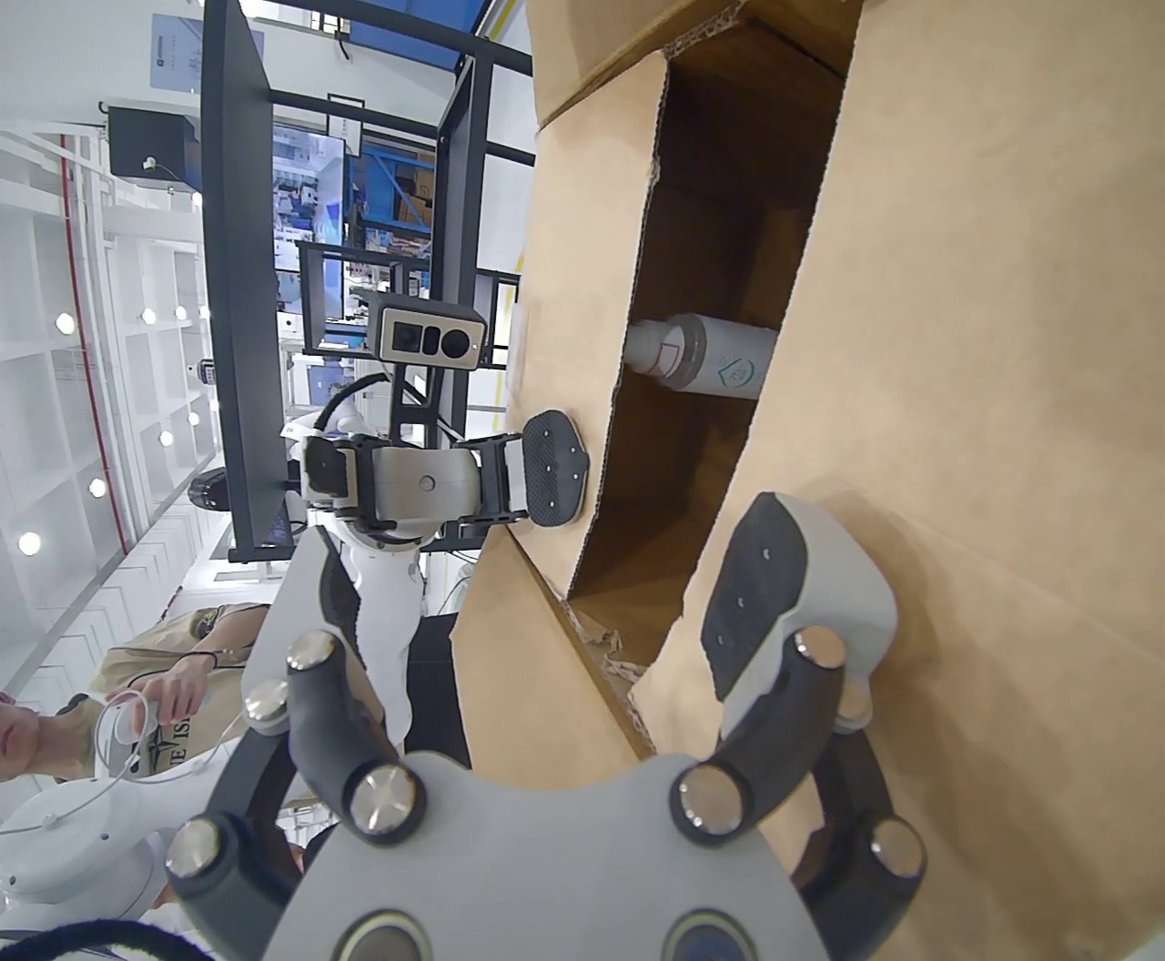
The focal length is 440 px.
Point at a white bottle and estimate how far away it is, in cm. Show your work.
Pixel: (693, 351)
Endpoints: (690, 391), (706, 316)
Span in the image = √((706 - 690)² + (391 - 316)²) = 77 px
Actual span ≈ 3.7 cm
Distance = focal length × actual span / span in the image = 440 × 3.7 / 77 = 21.1 cm
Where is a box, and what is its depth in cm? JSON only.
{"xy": [965, 389], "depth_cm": 7.5}
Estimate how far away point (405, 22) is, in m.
0.552
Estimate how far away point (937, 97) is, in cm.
7.3
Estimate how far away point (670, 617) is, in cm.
22.4
